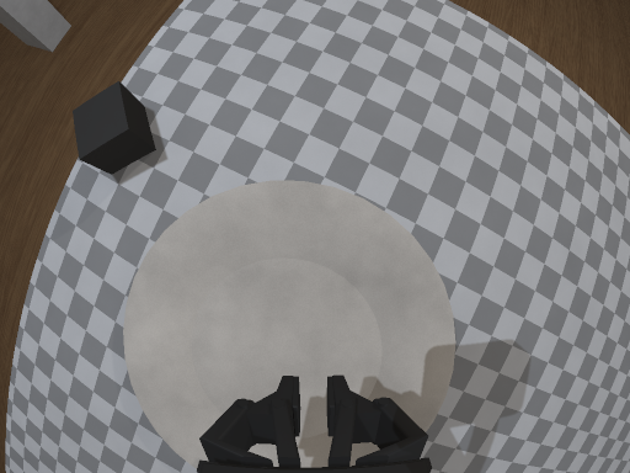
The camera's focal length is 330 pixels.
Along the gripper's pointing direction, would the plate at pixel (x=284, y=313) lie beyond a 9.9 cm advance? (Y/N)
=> N
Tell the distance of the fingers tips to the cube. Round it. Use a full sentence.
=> The distance from the fingertips to the cube is 19 cm.
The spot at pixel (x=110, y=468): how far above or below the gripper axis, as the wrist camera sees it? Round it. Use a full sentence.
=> From the hand camera's perspective, the spot at pixel (x=110, y=468) is offset from the gripper centerline by 14 cm down.
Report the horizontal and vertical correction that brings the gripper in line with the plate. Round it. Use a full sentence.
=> In the wrist camera view, aligning the jaws with the plate takes a move of 2 cm left and 0 cm up.
